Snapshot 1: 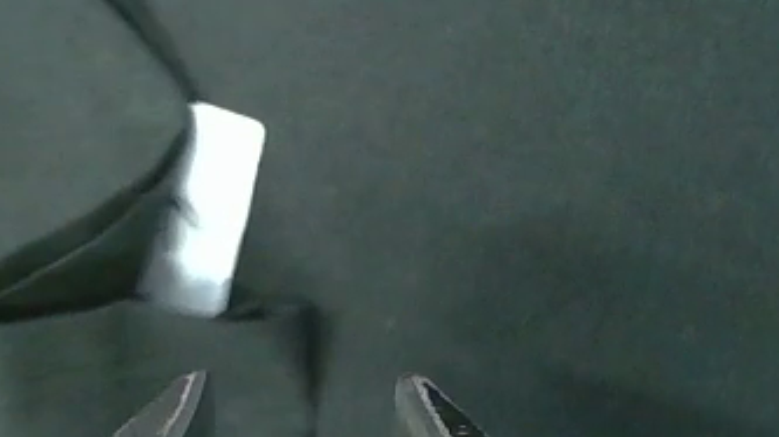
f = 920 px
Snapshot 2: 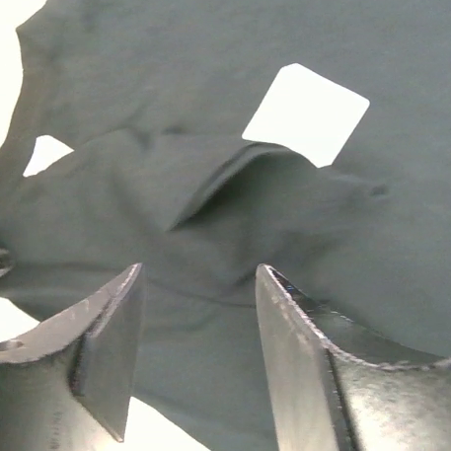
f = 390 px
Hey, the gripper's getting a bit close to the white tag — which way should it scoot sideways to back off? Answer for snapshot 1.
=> right
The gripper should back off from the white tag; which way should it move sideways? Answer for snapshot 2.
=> left
